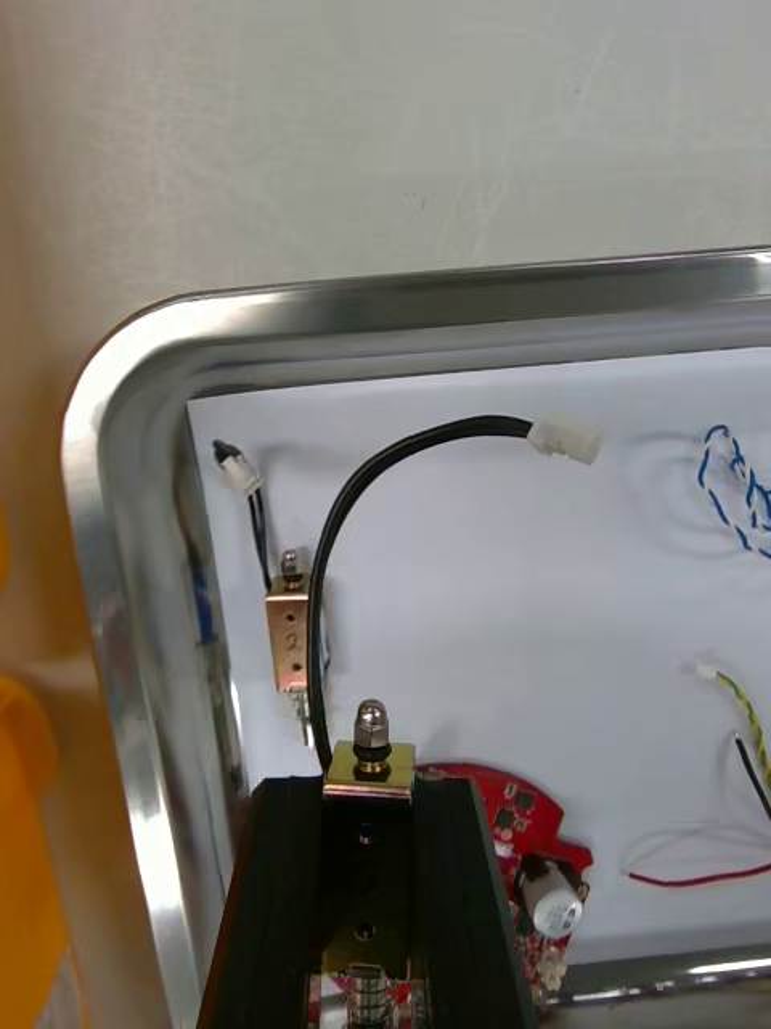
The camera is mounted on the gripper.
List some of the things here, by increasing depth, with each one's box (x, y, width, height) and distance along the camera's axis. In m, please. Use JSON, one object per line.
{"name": "metal tray", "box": [63, 251, 708, 778], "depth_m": 0.158}
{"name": "black wire", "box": [307, 415, 225, 355], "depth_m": 0.178}
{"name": "black wire", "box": [247, 490, 24, 103], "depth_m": 0.179}
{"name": "red circuit board", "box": [416, 762, 177, 230], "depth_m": 0.204}

